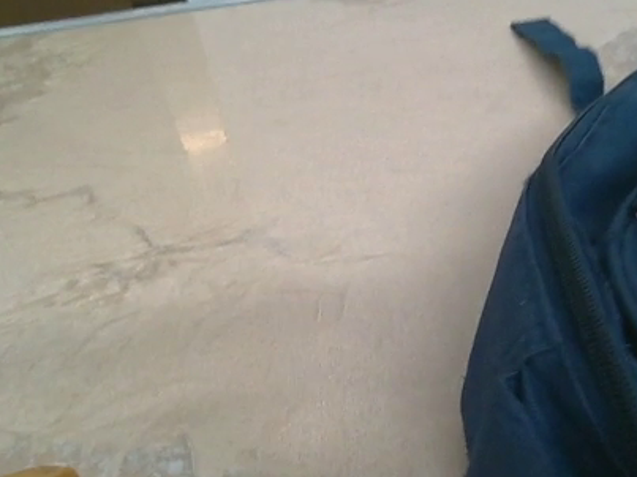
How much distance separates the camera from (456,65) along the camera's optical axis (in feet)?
1.144

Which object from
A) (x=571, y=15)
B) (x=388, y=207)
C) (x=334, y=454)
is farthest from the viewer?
(x=571, y=15)

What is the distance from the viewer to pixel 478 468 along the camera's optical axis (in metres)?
0.162

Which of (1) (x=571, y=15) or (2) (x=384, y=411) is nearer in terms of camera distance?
(2) (x=384, y=411)

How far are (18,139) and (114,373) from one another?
175mm

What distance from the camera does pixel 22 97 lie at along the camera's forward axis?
377 millimetres

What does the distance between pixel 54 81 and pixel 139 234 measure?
0.534 ft

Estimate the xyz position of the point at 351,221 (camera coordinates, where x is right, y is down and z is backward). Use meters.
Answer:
(0.015, -0.007, -0.270)

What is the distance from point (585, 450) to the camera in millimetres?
141

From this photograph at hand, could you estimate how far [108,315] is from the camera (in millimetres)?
245

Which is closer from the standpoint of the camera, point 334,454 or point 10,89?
point 334,454

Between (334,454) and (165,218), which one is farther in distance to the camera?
(165,218)

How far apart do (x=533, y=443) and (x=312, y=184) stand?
0.561ft

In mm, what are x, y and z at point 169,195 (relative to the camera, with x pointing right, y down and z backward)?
(-67, -20, -294)

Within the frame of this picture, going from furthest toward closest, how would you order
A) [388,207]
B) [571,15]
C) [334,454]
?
[571,15] → [388,207] → [334,454]

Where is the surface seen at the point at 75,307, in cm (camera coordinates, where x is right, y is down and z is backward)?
(-9.4, 2.7, -25.1)

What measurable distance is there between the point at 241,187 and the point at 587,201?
157 millimetres

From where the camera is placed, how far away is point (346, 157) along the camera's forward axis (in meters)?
0.300

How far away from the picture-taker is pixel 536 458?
0.474ft

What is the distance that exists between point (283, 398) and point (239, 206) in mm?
103

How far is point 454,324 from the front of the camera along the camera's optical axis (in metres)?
0.226

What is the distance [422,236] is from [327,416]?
91 mm

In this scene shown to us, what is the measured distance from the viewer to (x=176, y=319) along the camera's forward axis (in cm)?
24.0
